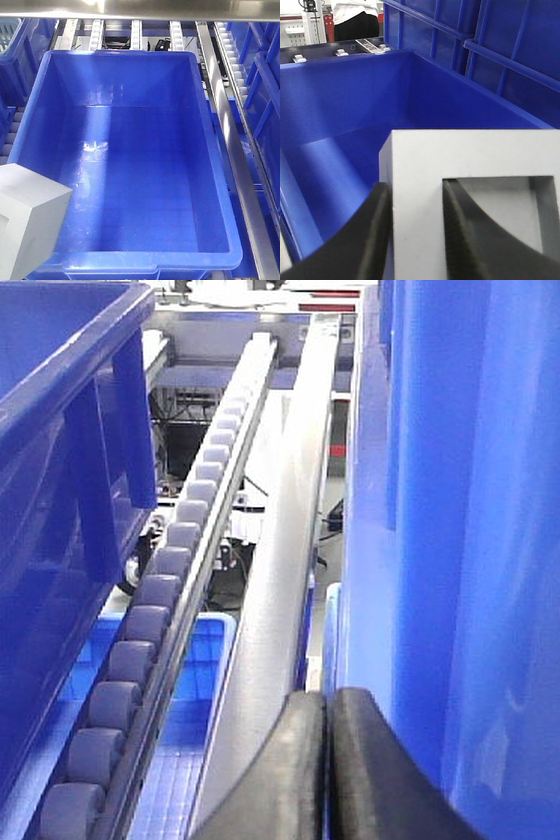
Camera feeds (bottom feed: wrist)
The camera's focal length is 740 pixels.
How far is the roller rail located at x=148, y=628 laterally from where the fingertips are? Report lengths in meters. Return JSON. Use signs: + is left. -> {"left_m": 0.095}
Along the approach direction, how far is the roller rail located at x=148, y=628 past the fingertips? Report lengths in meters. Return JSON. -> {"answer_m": 0.264}
